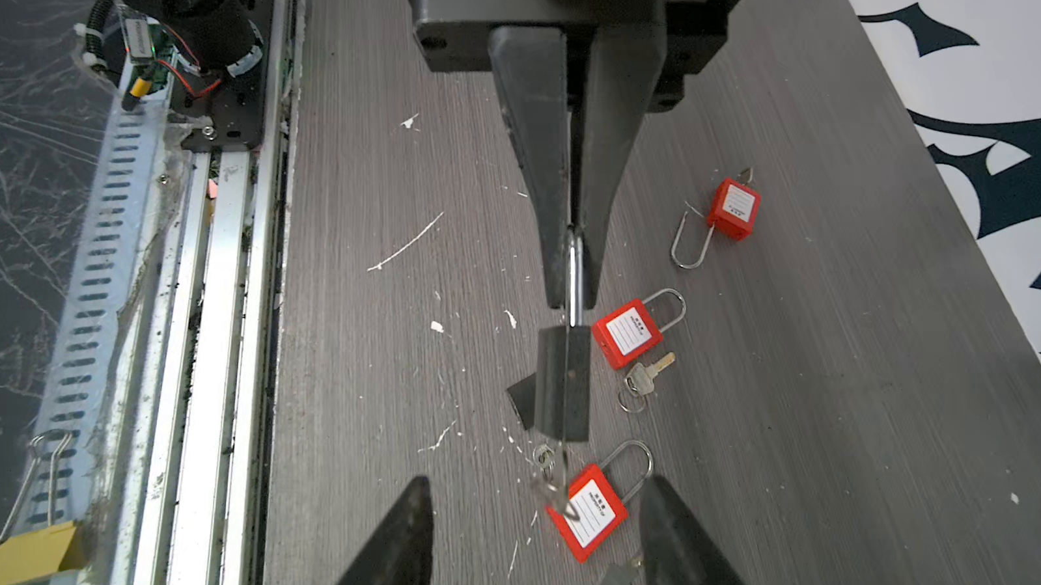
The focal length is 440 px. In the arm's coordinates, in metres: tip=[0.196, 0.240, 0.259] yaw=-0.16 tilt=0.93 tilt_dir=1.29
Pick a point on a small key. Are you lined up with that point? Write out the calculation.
Small key: pixel (557, 481)
Where the gripper would land if it went straight down: (479, 480)
Offset right in the picture ≈ 0.058 m
Offset up in the picture ≈ -0.002 m
Picture right, in the arm's axes = (cos(yaw), sin(yaw)) = (cos(-0.16), sin(-0.16)) = (0.987, -0.159)
Picture up, in the arm's axes = (-sin(yaw), cos(yaw)) = (0.159, 0.987)
Move = offset right × picture right + offset up × picture up = 0.058 × (0.987, -0.159) + (-0.002) × (0.159, 0.987) = (0.057, -0.011) m
Goal = tip + move = (0.196, 0.240) + (0.057, -0.011) = (0.253, 0.229) m
Distance to move = √(0.057² + (-0.011)²) = 0.058 m
Lined up (within 0.02 m)? 0.058 ≥ 0.02, so no
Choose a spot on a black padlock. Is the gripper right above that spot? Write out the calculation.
Black padlock: pixel (564, 380)
Where the gripper would land if it went straight down: (479, 480)
Offset right in the picture ≈ 0.011 m
Offset up in the picture ≈ 0.026 m
Picture right, in the arm's axes = (cos(yaw), sin(yaw)) = (cos(-0.16), sin(-0.16)) = (0.987, -0.159)
Picture up, in the arm's axes = (-sin(yaw), cos(yaw)) = (0.159, 0.987)
Move = offset right × picture right + offset up × picture up = 0.011 × (0.987, -0.159) + 0.026 × (0.159, 0.987) = (0.015, 0.024) m
Goal = tip + move = (0.196, 0.240) + (0.015, 0.024) = (0.211, 0.264) m
Distance to move = √(0.015² + 0.024²) = 0.028 m
Lined up (within 0.02 m)? 0.028 ≥ 0.02, so no
